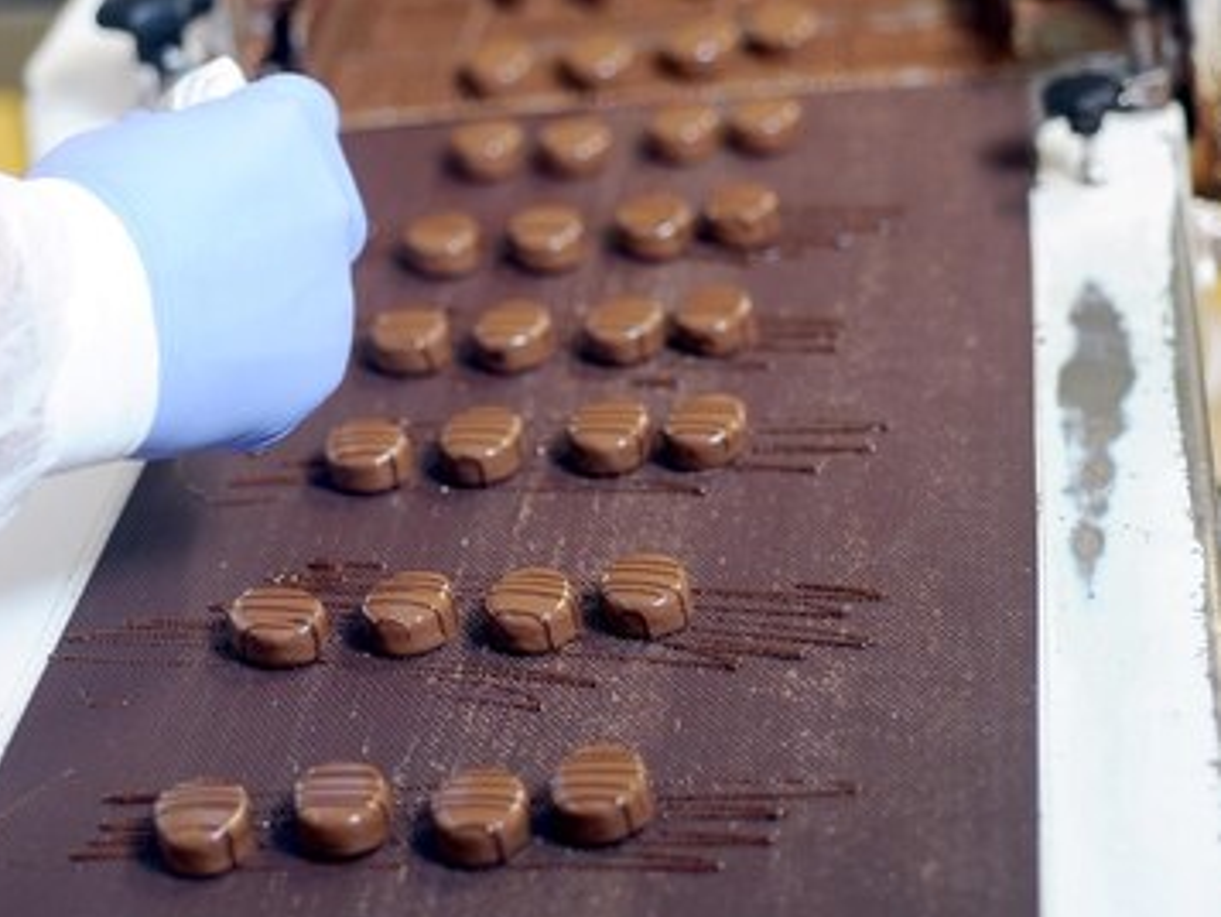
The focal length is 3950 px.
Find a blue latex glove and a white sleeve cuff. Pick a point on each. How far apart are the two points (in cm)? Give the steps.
Blue latex glove: pixel (234, 254), depth ≈ 116.1 cm
White sleeve cuff: pixel (94, 330), depth ≈ 111.4 cm
Difference across the image ≈ 4.2 cm
Depth difference = 116.1 - 111.4 = 4.7 cm
Straight-line distance = √(difference across the image² + depth difference²) = √(4.2² + 4.7²) = 6.3 cm
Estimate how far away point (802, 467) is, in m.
1.20
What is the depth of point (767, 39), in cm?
143.1
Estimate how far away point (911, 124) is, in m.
1.38
